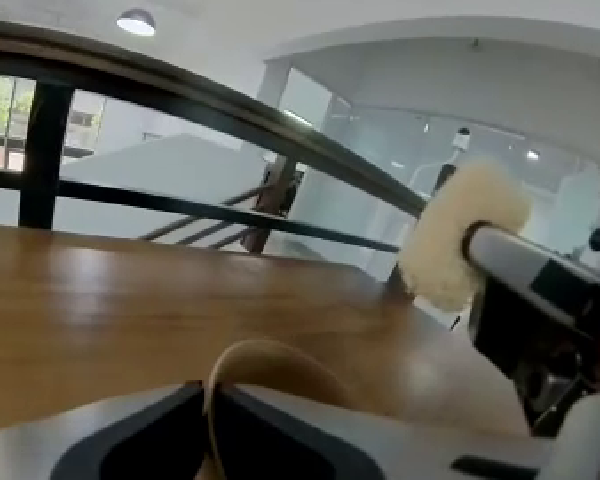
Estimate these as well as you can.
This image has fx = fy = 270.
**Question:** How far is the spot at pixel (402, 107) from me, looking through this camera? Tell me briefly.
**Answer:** Maybe 3919 mm.

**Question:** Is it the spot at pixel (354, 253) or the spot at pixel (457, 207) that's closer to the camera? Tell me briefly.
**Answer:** The nearer one is the spot at pixel (457, 207).

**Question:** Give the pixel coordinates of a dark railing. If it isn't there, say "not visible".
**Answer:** (174, 82)

